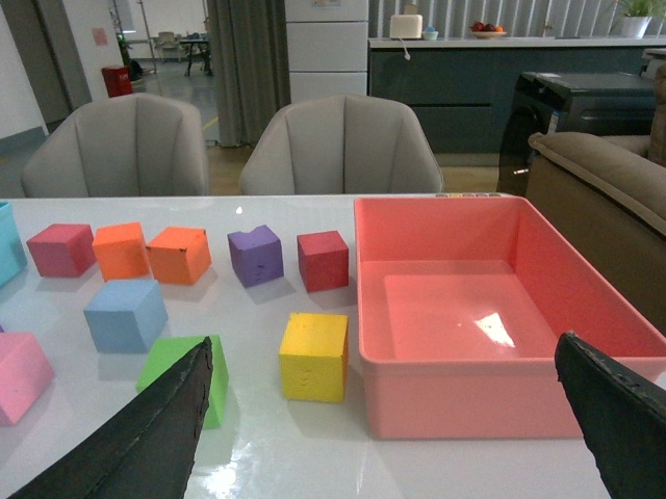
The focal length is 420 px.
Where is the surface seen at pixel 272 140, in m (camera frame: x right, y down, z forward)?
(-0.148, -0.274, 0.998)

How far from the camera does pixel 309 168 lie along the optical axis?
106.2 cm

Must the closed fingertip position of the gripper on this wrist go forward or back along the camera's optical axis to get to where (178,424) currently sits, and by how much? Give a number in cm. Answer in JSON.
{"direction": "back", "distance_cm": 1.9}

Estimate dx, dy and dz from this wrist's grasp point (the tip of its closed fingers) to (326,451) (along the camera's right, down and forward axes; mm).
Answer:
(-15, 153, 266)

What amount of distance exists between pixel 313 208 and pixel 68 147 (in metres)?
0.693

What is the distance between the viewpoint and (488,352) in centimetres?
46.5

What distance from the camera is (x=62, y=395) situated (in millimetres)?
423

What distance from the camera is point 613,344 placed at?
0.382m

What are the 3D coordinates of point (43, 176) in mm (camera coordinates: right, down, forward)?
(-716, -193, 1011)

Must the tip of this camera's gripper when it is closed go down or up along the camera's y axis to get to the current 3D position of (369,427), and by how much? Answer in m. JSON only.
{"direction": "down", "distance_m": 0.133}

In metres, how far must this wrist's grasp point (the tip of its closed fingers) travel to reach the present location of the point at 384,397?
0.255

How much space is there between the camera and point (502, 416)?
34.7 cm

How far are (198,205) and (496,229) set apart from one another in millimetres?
571

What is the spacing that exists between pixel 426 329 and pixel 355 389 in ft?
0.417

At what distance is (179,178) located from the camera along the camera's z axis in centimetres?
101.8

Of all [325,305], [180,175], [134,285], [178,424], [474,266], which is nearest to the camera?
[178,424]

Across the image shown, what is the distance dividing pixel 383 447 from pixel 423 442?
0.119ft

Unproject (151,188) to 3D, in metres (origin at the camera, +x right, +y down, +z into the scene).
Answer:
(-0.479, -0.173, 1.084)

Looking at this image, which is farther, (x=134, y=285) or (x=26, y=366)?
(x=134, y=285)

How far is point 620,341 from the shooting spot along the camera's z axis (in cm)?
37.3

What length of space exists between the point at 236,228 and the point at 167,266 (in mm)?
190

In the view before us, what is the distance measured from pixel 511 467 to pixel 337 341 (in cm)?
18.3

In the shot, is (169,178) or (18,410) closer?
(18,410)

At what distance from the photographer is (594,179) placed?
1267 mm

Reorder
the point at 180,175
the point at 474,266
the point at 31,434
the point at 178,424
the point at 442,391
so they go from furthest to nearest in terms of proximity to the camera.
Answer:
the point at 180,175 → the point at 474,266 → the point at 31,434 → the point at 442,391 → the point at 178,424

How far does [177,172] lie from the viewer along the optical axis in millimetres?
1019

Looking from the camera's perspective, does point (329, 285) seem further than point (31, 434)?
Yes
